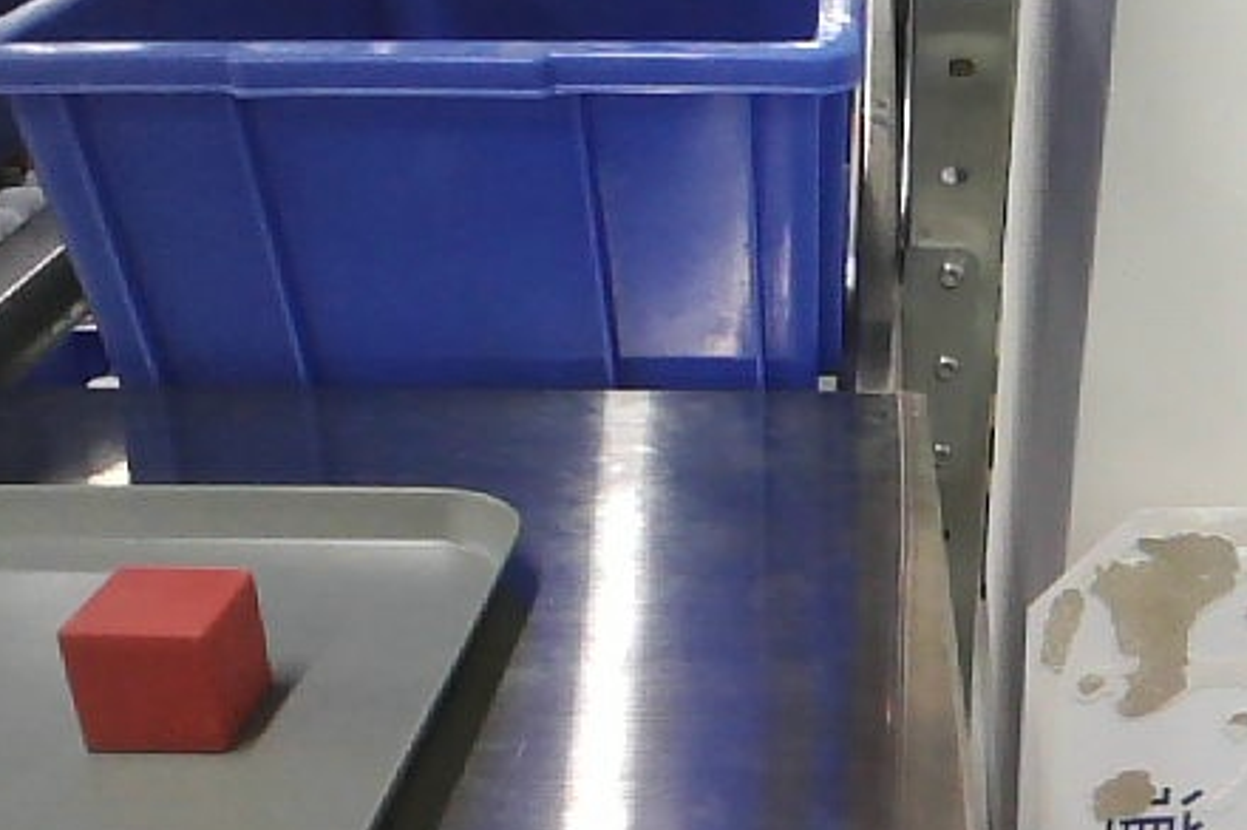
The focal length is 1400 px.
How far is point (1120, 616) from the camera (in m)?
0.849
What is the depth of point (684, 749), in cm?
36.6
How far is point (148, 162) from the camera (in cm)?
56.5
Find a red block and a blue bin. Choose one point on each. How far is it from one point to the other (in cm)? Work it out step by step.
Red block: pixel (162, 650), depth ≈ 34.4 cm
Blue bin: pixel (338, 165), depth ≈ 55.2 cm
Offset in the image plane ≈ 18.1 cm
Depth offset = 55.2 - 34.4 = 20.8 cm
Distance = √(offset in the image plane² + depth offset²) = √(18.1² + 20.8²) = 27.6 cm
